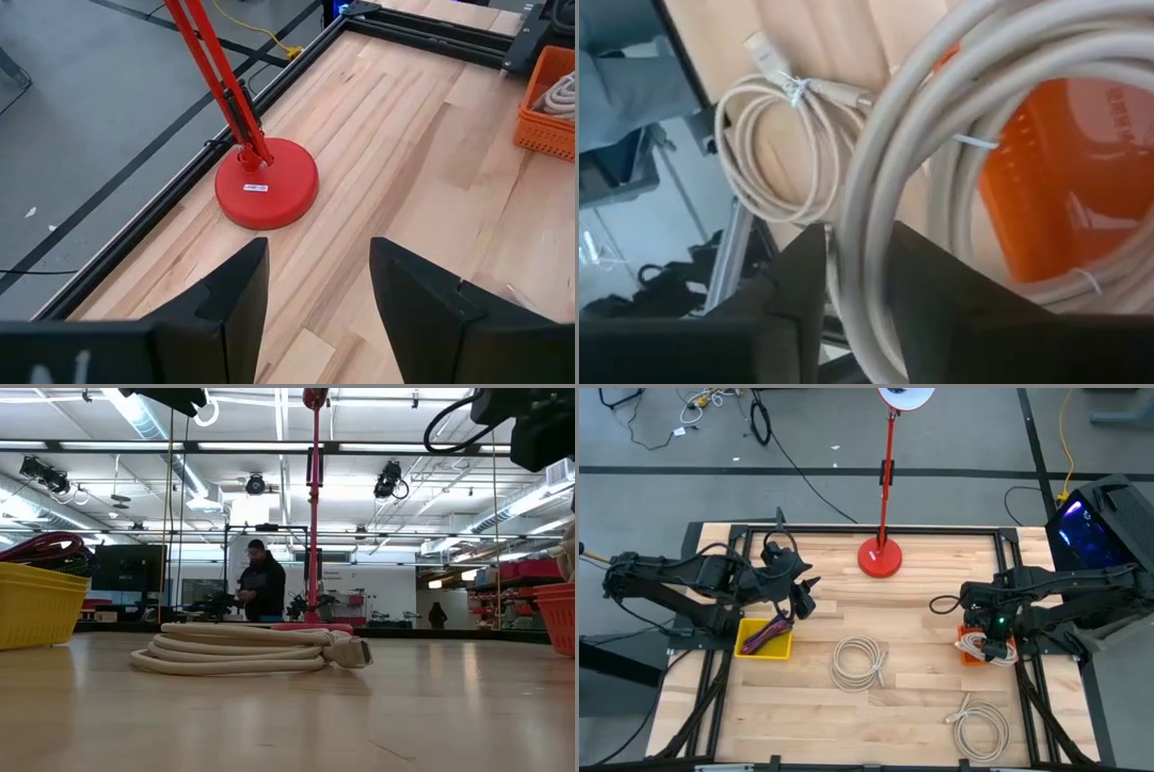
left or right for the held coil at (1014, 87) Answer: right
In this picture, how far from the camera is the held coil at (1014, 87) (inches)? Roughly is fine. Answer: 4
